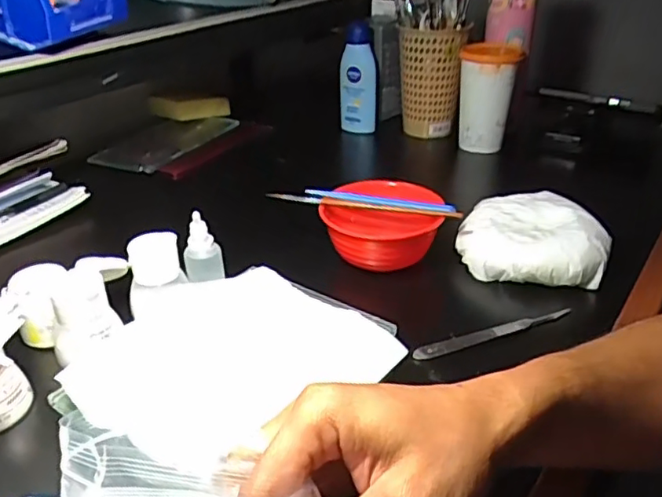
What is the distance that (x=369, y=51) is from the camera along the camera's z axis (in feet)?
2.535

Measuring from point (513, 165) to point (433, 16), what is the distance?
0.226 m

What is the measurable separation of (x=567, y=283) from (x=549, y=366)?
0.218 metres

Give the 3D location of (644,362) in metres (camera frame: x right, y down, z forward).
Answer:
(0.166, 0.060, 0.314)

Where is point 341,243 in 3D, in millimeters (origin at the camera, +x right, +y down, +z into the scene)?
(9, -5, 506)

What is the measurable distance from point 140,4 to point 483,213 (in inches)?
18.96

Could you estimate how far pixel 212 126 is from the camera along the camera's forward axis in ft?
2.803

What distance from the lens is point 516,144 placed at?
2.492ft

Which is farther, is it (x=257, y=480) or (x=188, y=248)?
(x=188, y=248)

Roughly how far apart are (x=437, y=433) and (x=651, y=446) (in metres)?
0.153

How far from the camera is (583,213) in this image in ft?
1.680

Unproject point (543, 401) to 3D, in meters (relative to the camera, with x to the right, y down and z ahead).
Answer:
(0.098, 0.071, 0.274)

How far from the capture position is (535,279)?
488 millimetres

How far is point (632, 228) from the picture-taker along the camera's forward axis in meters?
0.793

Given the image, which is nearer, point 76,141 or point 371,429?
point 371,429

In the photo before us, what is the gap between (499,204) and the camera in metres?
0.549

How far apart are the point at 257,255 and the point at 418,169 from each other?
28.1 centimetres

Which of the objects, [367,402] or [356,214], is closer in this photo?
[367,402]

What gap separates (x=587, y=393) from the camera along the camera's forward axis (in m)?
0.289

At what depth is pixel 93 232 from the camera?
2.190ft

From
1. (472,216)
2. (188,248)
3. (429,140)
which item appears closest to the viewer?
(188,248)

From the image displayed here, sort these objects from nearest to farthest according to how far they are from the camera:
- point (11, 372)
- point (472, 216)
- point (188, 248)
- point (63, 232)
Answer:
point (11, 372), point (188, 248), point (472, 216), point (63, 232)

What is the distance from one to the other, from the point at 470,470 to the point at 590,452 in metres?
0.106
